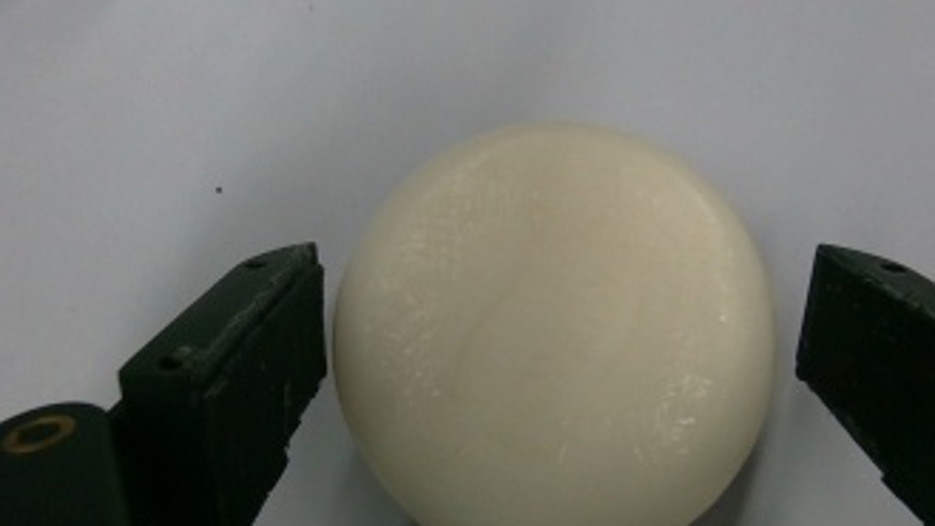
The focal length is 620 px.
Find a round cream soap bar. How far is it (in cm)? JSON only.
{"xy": [552, 328], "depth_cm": 8.5}
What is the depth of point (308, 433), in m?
0.123
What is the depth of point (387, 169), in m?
0.135
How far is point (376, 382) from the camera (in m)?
0.085
